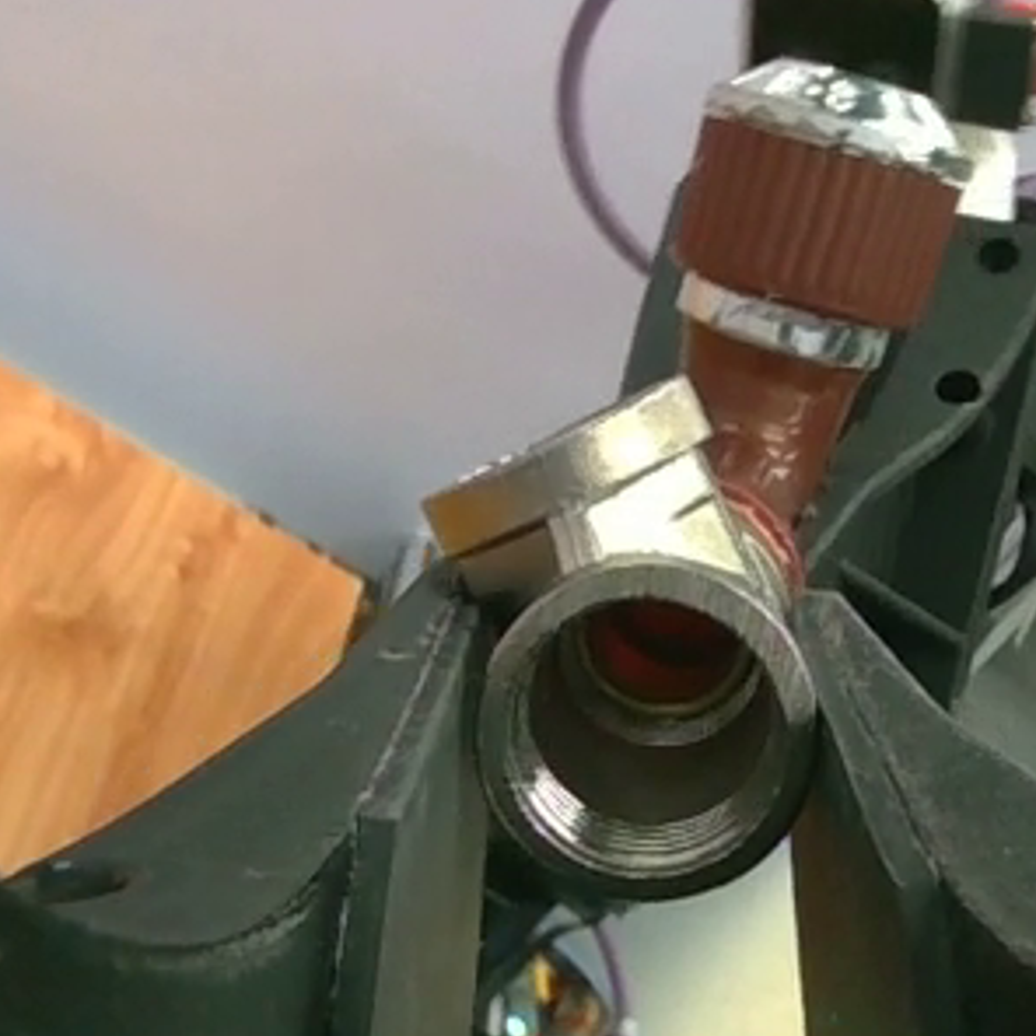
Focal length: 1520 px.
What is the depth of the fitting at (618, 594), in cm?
12.9
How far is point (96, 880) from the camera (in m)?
0.074
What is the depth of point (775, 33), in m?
0.304
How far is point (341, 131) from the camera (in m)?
0.787
